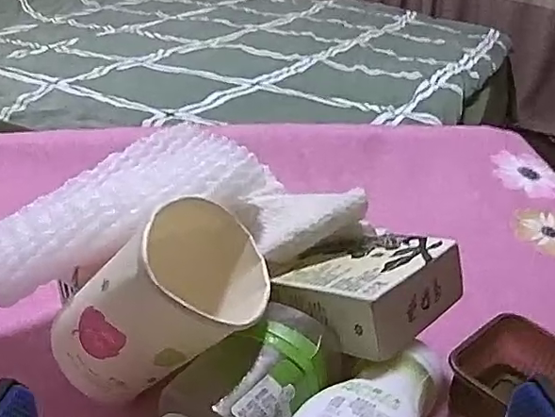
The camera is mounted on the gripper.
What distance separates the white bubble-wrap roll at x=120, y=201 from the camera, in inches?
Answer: 11 inches
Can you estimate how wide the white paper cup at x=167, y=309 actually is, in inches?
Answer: 2 inches
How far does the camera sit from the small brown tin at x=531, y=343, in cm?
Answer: 28 centimeters
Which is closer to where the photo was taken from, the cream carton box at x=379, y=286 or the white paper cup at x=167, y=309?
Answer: the white paper cup
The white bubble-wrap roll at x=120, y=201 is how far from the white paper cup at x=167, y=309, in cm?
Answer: 9 centimeters
